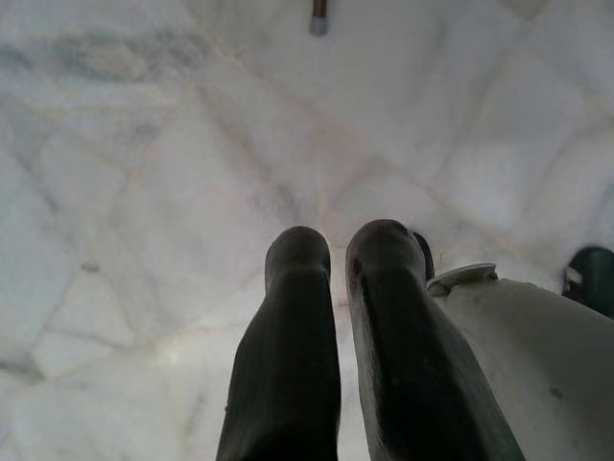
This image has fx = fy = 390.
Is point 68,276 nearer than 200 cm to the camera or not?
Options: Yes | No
Yes
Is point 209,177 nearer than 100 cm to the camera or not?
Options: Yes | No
Yes
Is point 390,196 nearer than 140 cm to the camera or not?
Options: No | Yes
Yes
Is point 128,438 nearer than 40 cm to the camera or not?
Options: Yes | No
No
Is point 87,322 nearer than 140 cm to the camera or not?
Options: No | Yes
Yes
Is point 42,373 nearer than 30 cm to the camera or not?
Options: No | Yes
No
